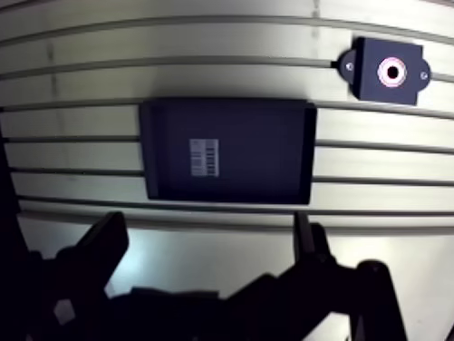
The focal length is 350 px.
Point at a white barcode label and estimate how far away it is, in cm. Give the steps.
Location: (202, 146)
Edge pixels: (190, 157), (217, 157)
Span in pixels = 217 - 190 = 27 px
Real span ≈ 3.5 cm
Depth = focal length · real span / span in pixels = 350 · 3.5 / 27 = 45.4 cm
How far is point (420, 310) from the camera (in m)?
0.554
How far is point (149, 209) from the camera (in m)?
0.475
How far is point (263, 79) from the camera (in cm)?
40.1
